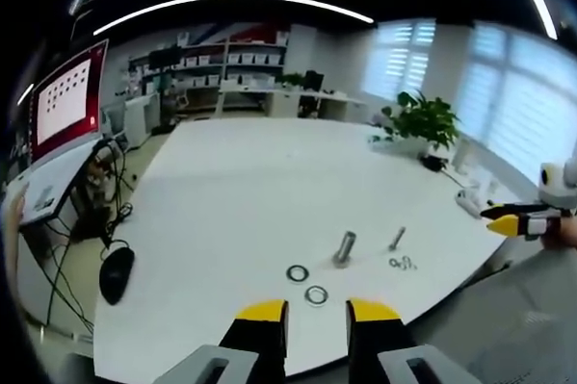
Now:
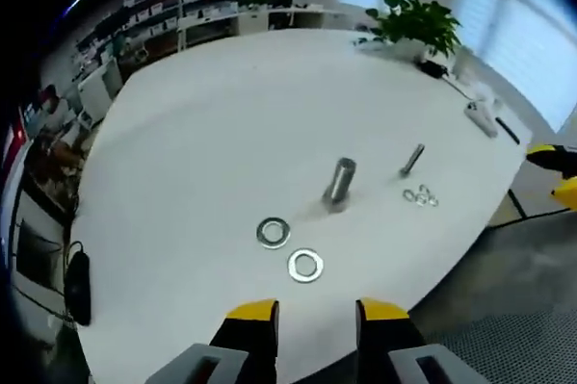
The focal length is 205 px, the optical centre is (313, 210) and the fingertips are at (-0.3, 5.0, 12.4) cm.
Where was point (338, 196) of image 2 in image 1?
[343, 257]
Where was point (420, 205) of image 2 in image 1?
[402, 270]
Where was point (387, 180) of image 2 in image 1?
[379, 250]
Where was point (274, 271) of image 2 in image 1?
[295, 297]
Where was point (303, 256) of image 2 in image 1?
[316, 291]
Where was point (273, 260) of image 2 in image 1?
[295, 290]
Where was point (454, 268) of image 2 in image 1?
[425, 313]
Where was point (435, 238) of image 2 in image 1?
[411, 291]
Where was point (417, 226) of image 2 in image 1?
[397, 283]
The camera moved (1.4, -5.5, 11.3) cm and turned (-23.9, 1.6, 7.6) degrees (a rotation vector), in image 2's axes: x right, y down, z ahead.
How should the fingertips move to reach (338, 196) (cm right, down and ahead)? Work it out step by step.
Same point in image 1: (343, 257)
Lens distortion: too large to triangulate
Estimated depth ≈ 22.1 cm
Right of the camera = (x − centre x) × depth ÷ focal length = (338 − 313) × 22.1 ÷ 205 = 2.7 cm
Down from the camera = (y − centre y) × depth ÷ focal length = (196 − 210) × 22.1 ÷ 205 = -1.5 cm
Offset = (right, down, depth) − fingertips = (2.7, -1.5, 22.1) − (-0.3, 5.0, 12.4) = (3.0, -6.5, 9.7) cm
Between the fingers? no
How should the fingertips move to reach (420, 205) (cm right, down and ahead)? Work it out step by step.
Same point in image 1: (402, 270)
Lens distortion: too large to triangulate
Estimated depth ≈ 25.8 cm
Right of the camera ≈ 14.9 cm
Down from the camera ≈ -0.7 cm
Offset = (right, down, depth) − fingertips = (14.9, -0.7, 25.8) − (-0.3, 5.0, 12.4) = (15.2, -5.7, 13.4) cm
Between the fingers? no
